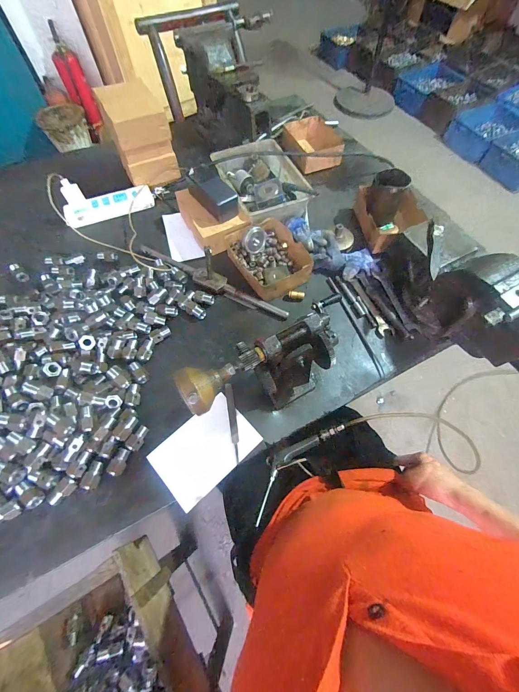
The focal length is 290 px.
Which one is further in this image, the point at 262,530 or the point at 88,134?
the point at 88,134

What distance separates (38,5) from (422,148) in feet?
7.723

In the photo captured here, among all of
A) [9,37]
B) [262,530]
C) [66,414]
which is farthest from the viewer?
[9,37]

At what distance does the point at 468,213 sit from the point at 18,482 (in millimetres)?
2789

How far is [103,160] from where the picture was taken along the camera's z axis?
1.858 metres

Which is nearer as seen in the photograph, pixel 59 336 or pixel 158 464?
pixel 158 464

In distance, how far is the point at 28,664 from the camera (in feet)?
1.522

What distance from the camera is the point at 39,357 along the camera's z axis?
0.506 meters

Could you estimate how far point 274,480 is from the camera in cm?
57.9

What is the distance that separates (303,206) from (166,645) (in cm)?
91.1

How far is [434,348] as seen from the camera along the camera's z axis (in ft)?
1.887

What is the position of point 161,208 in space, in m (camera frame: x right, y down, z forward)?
(-0.252, -0.355, 0.740)

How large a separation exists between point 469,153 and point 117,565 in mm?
2875

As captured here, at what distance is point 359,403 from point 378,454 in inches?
23.90

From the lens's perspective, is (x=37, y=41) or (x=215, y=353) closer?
(x=215, y=353)

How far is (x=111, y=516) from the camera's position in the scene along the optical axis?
1.422ft

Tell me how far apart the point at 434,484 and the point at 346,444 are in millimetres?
161

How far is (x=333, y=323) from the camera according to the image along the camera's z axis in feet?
1.912

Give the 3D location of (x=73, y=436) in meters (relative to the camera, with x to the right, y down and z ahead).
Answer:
(-0.289, 0.140, 0.445)

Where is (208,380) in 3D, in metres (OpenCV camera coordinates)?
(-0.061, 0.041, 0.342)

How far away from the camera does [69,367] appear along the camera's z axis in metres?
0.506

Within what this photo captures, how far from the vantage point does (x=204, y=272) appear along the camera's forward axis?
0.625 meters

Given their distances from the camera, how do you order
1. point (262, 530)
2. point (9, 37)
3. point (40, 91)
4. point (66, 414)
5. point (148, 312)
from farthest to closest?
point (40, 91) → point (9, 37) → point (148, 312) → point (262, 530) → point (66, 414)
